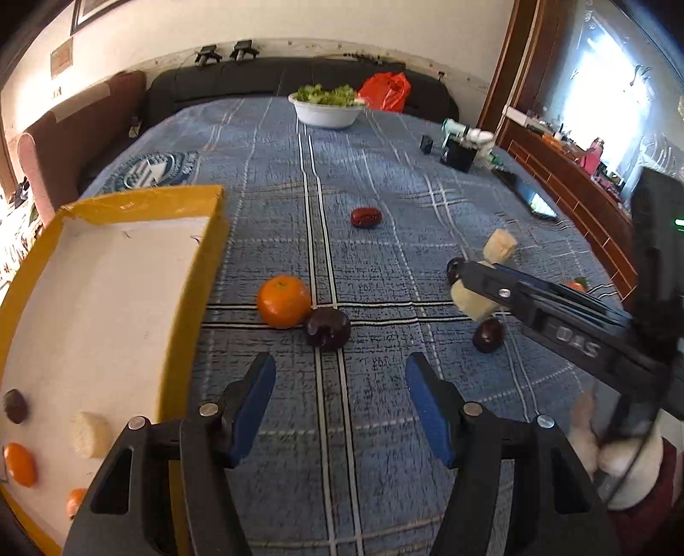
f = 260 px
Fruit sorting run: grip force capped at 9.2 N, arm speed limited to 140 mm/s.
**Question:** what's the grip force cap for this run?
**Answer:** 9.2 N

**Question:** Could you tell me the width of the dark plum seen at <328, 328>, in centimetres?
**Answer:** Maybe 2.8 centimetres.

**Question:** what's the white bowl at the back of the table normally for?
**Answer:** It's normally used for holding or serving food.

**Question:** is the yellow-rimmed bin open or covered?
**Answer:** It's open at the top, with no lid on it.

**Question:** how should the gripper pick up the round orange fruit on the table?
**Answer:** Gently, around its sides, without squashing it.

